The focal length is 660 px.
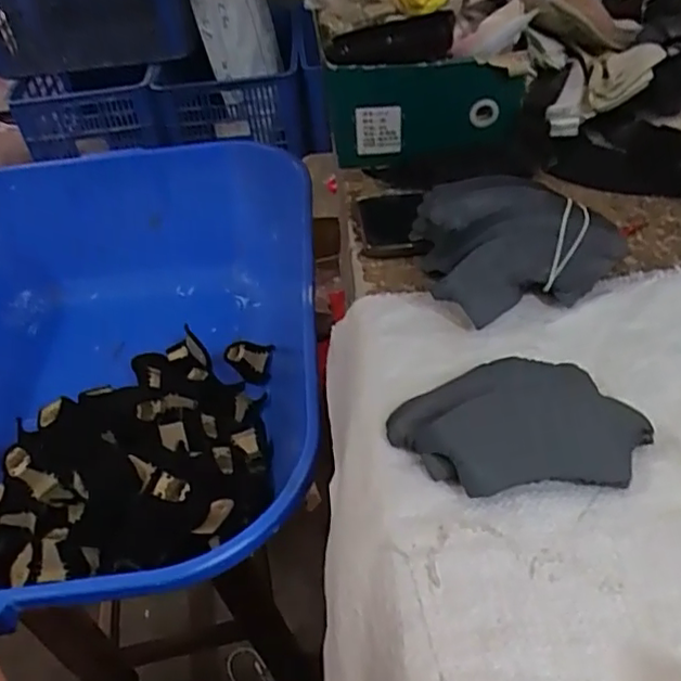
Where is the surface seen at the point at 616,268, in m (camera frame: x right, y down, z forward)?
(0.207, -0.054, 0.496)

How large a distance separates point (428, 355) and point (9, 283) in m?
0.66

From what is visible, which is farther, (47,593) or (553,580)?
(47,593)

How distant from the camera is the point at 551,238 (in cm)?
44.9

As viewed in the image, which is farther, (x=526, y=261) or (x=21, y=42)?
(x=21, y=42)

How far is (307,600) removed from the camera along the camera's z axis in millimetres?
1044

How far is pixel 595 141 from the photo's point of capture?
617mm

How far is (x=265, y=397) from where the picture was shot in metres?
0.74

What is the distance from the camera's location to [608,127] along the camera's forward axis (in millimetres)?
618

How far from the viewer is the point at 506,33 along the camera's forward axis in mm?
613

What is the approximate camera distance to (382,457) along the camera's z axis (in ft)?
1.26

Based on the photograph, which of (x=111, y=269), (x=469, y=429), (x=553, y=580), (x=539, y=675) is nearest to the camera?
(x=539, y=675)

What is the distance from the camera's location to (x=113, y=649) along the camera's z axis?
85.2 centimetres

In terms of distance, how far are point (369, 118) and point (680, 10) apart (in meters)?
0.36

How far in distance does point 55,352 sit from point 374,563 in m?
0.69

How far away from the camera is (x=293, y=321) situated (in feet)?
2.73

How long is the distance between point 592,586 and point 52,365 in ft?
2.53

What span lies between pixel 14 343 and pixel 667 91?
817 millimetres

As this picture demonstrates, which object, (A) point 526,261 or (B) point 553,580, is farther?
(A) point 526,261

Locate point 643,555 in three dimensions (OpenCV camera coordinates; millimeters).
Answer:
(151, 107, 329)

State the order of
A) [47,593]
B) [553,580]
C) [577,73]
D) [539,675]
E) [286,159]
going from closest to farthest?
1. [539,675]
2. [553,580]
3. [47,593]
4. [577,73]
5. [286,159]

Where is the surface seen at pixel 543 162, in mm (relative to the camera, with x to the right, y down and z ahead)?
(187, -164, 609)

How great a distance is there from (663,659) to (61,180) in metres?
0.83
